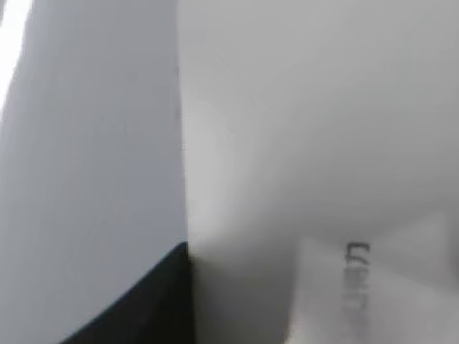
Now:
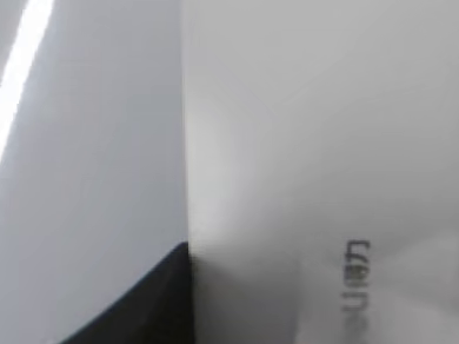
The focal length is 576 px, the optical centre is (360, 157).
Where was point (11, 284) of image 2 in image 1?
out of view
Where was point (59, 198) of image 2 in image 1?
out of view
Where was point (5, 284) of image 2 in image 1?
out of view
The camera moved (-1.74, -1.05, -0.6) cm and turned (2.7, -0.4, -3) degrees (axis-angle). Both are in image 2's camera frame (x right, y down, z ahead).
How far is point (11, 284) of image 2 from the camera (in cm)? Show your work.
Match in image 1: out of view, so can't triangulate
Estimated depth ≈ 14.7 cm
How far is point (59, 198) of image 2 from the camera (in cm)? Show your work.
Match in image 1: out of view, so can't triangulate
Estimated depth ≈ 14.1 cm
